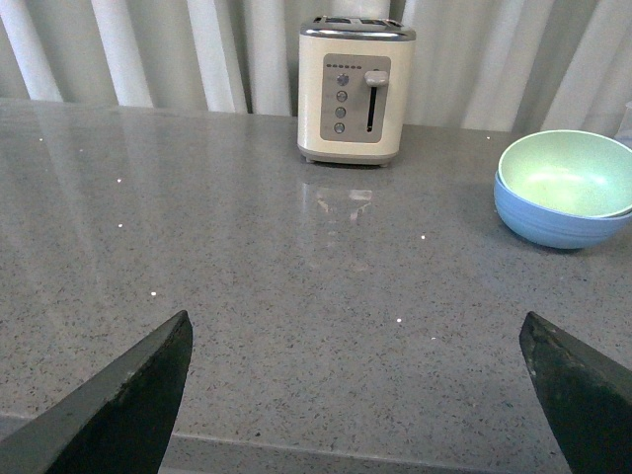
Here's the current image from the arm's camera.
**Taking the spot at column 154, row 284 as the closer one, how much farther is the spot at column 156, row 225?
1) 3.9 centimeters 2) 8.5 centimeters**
2) 8.5 centimeters

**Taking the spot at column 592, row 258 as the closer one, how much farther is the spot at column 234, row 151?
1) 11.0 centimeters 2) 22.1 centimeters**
2) 22.1 centimeters

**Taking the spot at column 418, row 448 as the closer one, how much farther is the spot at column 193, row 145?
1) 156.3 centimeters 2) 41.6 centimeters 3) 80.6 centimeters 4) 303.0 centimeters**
2) 41.6 centimeters

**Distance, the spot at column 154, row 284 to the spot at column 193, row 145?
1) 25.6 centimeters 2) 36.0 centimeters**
2) 36.0 centimeters

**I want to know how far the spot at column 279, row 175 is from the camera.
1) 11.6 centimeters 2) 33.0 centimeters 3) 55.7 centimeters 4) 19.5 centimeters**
3) 55.7 centimeters

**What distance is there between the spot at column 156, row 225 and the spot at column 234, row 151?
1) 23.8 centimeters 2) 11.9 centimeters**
1) 23.8 centimeters

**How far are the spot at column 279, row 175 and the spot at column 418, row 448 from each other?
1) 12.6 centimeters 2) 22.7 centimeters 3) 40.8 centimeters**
3) 40.8 centimeters

